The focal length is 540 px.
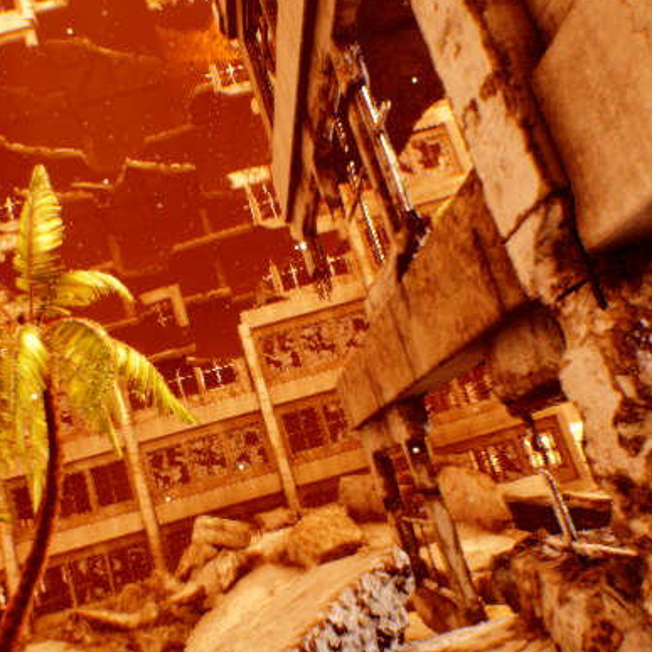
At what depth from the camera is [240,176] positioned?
2201cm

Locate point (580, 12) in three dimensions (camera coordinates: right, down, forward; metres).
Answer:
(0.74, -0.92, 1.93)

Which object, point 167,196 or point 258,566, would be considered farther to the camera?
point 167,196

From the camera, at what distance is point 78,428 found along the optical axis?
59.5 feet

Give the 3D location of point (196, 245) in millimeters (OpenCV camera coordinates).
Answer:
(-6436, -3794, 26421)

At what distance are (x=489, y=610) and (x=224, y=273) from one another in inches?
959

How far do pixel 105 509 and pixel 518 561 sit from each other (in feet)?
56.7

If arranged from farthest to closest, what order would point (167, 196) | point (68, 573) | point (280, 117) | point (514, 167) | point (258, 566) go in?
point (167, 196), point (68, 573), point (258, 566), point (280, 117), point (514, 167)

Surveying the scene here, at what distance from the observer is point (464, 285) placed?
3.04 m

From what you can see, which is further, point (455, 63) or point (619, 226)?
point (455, 63)

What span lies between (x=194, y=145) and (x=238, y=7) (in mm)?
22625

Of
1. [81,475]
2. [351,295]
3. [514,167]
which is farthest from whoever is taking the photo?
[81,475]

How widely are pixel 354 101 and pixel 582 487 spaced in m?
18.9

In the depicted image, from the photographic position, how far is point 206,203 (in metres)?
28.9

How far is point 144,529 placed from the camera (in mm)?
17339

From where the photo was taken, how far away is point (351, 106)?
449 centimetres

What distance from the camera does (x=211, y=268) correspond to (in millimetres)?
29089

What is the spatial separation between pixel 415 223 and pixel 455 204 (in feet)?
3.07

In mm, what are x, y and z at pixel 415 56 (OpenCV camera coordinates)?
(823, -2632, 6077)

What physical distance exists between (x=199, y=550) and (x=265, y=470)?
4.05 meters

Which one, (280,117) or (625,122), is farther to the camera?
(280,117)

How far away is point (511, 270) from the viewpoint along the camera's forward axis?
8.46ft

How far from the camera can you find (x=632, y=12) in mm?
1751
